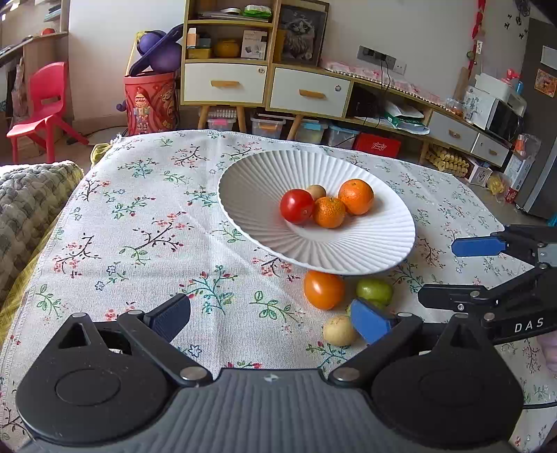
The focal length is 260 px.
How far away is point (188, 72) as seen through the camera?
35.16 inches

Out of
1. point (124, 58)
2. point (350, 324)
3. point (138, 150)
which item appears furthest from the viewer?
point (124, 58)

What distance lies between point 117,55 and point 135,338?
1.536 m

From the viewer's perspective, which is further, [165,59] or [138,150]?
[165,59]

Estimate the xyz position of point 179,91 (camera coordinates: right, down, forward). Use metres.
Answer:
(-0.445, -0.711, 1.059)

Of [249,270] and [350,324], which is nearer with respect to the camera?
[350,324]

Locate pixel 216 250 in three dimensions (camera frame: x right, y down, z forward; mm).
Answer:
(-50, 10, 234)

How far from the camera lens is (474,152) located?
1.282 meters

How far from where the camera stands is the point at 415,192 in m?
0.406

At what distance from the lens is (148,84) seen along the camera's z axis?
895 millimetres

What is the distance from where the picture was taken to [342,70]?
1.020 m

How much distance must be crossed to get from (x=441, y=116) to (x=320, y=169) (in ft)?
4.428

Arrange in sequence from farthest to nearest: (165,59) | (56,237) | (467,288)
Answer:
(165,59), (56,237), (467,288)

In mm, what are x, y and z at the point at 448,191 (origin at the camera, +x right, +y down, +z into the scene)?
(375, -98, 448)

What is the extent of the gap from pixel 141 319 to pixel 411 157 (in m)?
1.658

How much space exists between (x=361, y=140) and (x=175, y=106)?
970mm

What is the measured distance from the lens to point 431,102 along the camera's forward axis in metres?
1.089

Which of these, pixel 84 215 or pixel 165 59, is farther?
pixel 165 59

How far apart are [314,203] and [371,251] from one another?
0.076 meters

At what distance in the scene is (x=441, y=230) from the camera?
32.8cm

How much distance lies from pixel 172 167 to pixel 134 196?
0.252 ft

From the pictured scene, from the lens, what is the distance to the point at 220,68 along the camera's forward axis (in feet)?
2.978

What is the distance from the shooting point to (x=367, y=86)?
1089mm
